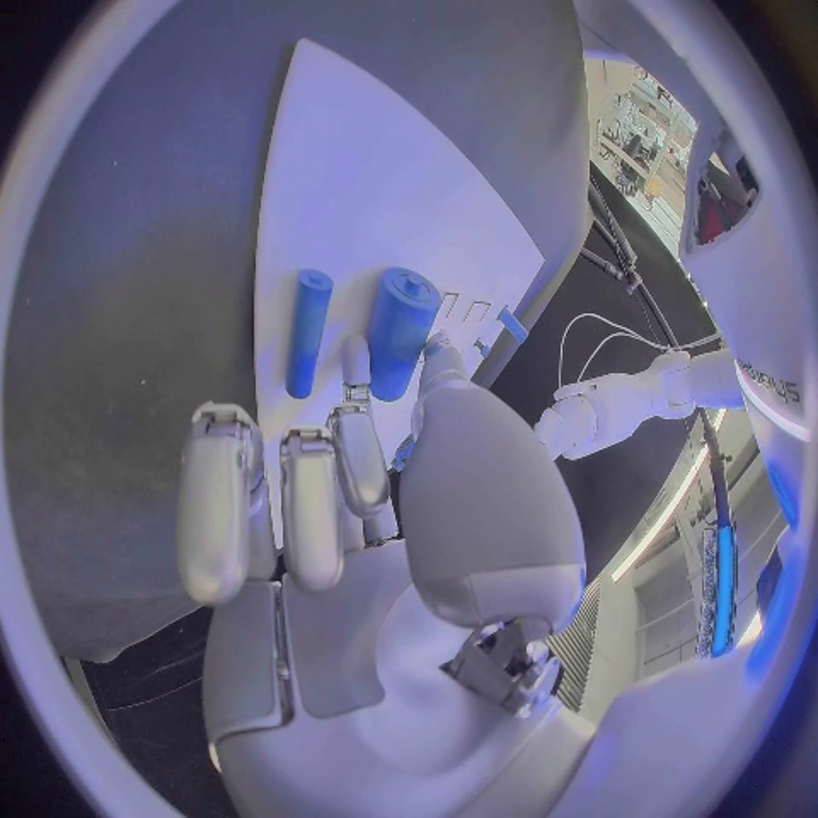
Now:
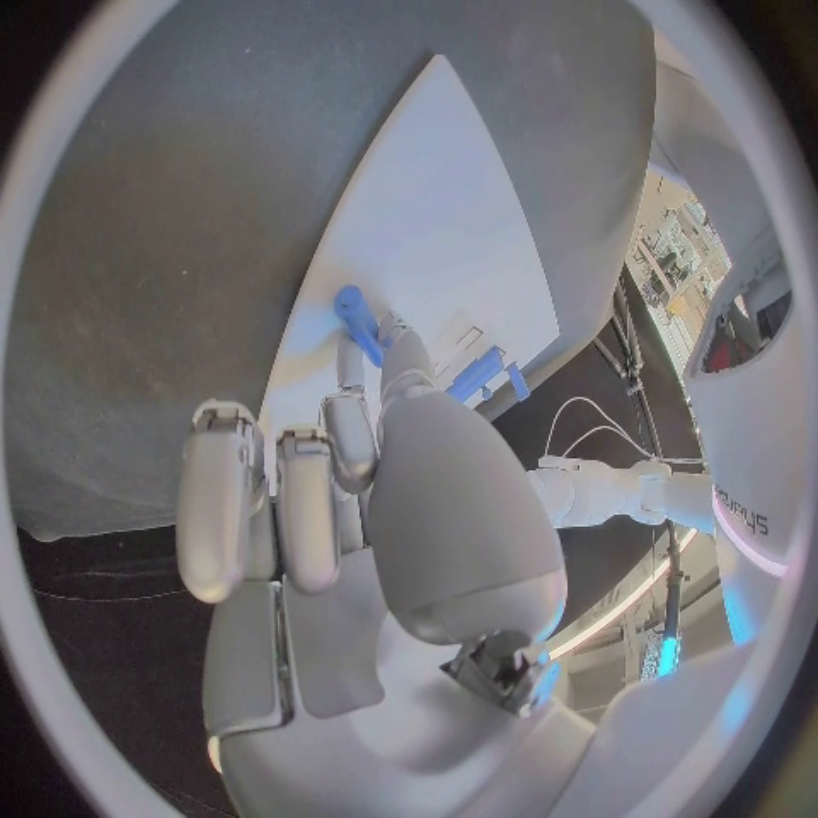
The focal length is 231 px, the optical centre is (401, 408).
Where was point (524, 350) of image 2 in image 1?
[510, 292]
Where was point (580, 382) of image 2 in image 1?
[578, 299]
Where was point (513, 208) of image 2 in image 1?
[451, 153]
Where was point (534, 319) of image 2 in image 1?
[512, 257]
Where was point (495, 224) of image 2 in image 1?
[435, 178]
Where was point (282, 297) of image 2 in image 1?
[239, 356]
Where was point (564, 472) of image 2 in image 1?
[582, 397]
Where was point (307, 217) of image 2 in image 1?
[232, 271]
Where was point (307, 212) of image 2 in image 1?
[230, 266]
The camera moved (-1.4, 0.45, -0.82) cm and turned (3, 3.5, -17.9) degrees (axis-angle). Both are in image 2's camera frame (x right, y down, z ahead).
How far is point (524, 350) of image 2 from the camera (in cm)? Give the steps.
In image 1: (510, 292)
Lens distortion: too large to triangulate
Depth by eye ≈ 29.0 cm
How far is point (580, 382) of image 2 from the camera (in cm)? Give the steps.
In image 1: (578, 299)
Lens distortion: too large to triangulate
Depth by eye ≈ 62.7 cm
